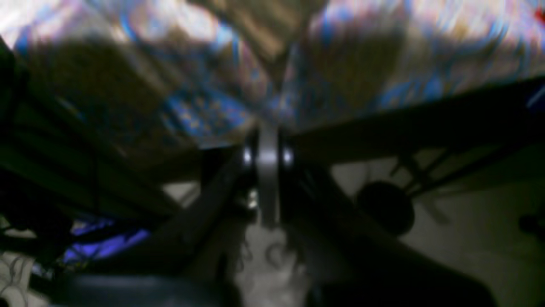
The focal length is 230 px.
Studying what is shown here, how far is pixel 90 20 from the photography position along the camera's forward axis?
0.681 ft

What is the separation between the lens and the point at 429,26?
22.5 cm

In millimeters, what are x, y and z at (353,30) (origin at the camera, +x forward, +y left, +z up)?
(222, -77, 118)

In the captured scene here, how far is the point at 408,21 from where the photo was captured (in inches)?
8.80

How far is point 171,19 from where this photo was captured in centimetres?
21.1

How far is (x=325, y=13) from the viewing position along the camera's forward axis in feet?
0.712

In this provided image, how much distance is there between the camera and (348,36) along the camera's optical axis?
22.4cm

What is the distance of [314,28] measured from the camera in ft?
0.717

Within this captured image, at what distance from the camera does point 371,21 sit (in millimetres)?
221

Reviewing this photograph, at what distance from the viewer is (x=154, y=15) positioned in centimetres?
21.0
